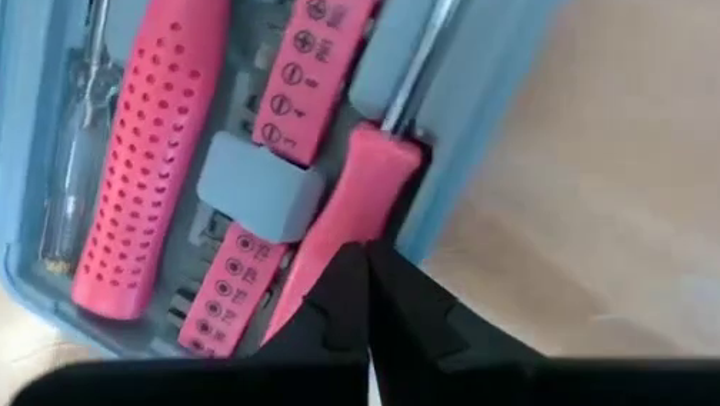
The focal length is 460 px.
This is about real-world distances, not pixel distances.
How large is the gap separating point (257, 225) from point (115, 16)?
6.3 centimetres

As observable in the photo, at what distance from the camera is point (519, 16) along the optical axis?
3.67 inches

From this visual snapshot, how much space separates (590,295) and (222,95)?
107 mm

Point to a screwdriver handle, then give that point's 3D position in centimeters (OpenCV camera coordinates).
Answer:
(336, 222), at (-0.6, 0.4, 10.5)

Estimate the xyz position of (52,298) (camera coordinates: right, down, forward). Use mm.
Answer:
(-93, 29, 132)

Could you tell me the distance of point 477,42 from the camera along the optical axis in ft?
0.313

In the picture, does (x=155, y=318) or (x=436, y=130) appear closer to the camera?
(x=436, y=130)

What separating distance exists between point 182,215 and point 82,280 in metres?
0.034

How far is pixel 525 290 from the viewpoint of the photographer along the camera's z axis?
0.422 feet

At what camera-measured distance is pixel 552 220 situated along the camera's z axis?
12.2 centimetres

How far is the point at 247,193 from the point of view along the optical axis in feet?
0.353

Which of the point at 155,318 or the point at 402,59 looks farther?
the point at 155,318

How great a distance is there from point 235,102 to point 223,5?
0.072ft

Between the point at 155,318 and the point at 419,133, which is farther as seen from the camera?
the point at 155,318

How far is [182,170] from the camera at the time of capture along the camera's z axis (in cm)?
11.4

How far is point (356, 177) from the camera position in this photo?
101 mm

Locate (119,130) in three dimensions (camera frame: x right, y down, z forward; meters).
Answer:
(-0.058, -0.017, 0.108)

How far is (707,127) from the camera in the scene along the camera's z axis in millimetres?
109
